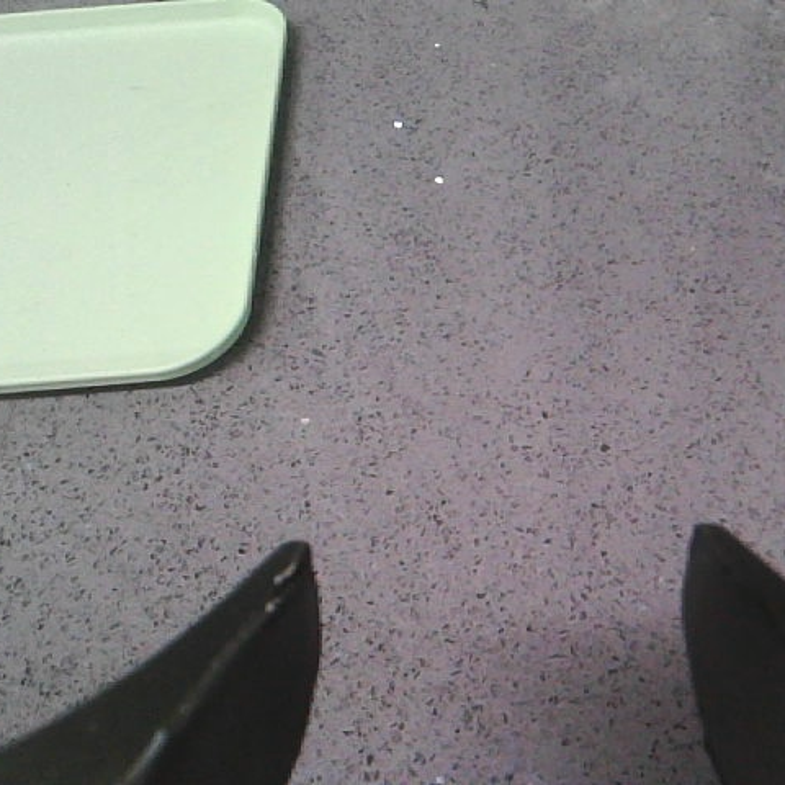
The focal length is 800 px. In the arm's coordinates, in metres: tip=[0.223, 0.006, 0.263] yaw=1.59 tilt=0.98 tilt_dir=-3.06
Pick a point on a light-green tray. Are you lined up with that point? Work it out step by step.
Light-green tray: pixel (128, 115)
Going straight down, the gripper lands at: (568, 783)
Offset right in the image ≈ -0.210 m
Offset up in the image ≈ 0.322 m
Image right, in the arm's axes = (cos(yaw), sin(yaw)) = (cos(1.59), sin(1.59)) = (-0.019, 1.000)
Image up, in the arm's axes = (-sin(yaw), cos(yaw)) = (-1.000, -0.019)
Move = offset right × image right + offset up × image up = -0.210 × (-0.019, 1.000) + 0.322 × (-1.000, -0.019) = (-0.318, -0.216) m
Goal = tip + move = (0.223, 0.006) + (-0.318, -0.216) = (-0.095, -0.210) m
Length of the move = √((-0.318)² + (-0.216)²) = 0.384 m
Lined up (within 0.02 m)? 0.384 ≥ 0.02, so no
